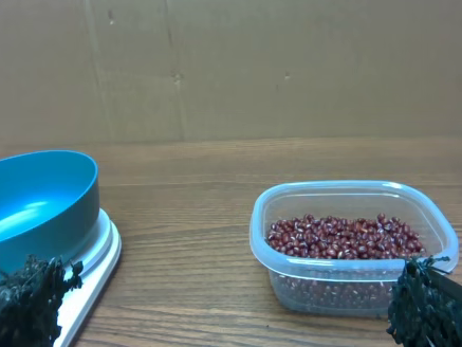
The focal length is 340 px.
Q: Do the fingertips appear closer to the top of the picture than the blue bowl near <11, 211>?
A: no
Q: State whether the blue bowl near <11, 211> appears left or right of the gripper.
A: left
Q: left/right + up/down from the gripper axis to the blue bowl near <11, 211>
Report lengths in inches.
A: left by 10 in, down by 6 in
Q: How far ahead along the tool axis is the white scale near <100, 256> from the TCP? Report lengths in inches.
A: roughly 7 in
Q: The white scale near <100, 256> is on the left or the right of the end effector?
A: left
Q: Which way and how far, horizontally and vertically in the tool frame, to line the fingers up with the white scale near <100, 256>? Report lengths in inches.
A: left by 5 in, down by 6 in
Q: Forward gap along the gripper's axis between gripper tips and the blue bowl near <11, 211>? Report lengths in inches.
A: roughly 10 in
